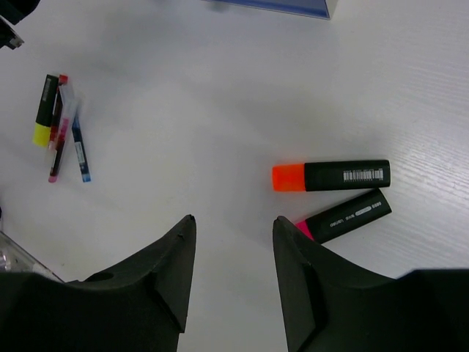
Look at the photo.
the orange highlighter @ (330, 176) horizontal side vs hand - right
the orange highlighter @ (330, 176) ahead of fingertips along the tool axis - 91 millimeters
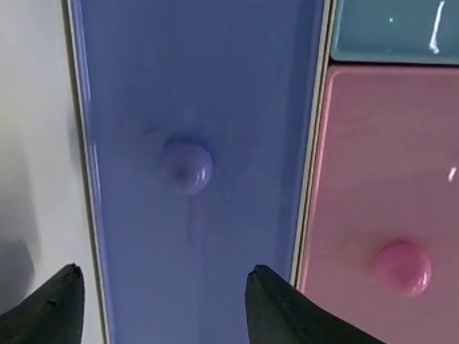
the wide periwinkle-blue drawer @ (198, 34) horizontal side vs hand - right
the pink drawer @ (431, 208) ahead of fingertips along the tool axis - 34 millimeters
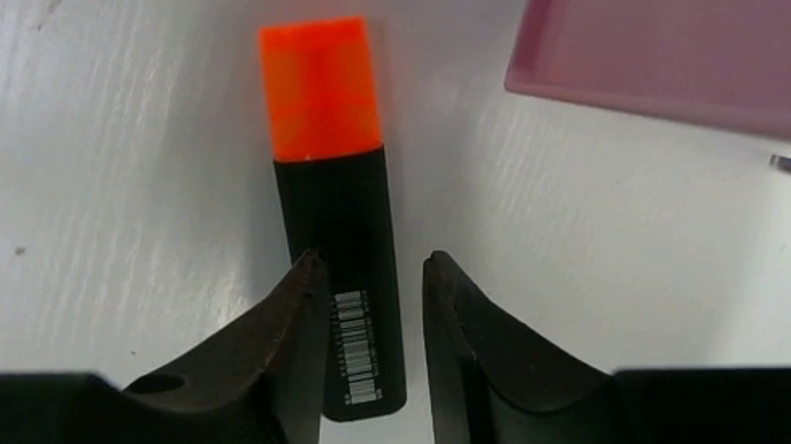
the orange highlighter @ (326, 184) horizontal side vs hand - left
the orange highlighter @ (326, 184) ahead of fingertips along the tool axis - 18 millimeters
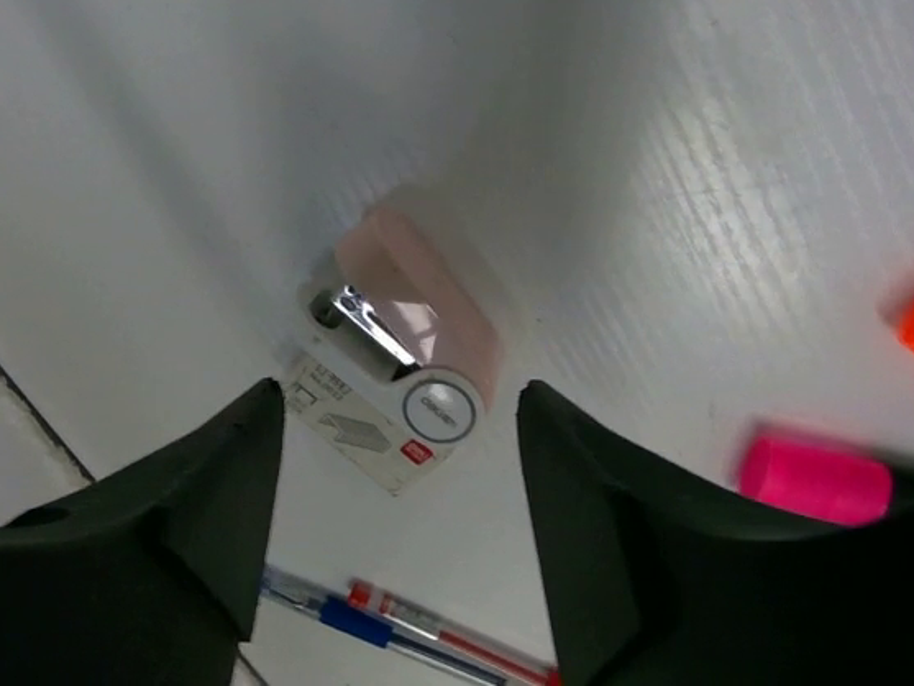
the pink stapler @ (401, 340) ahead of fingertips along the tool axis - 28 millimeters
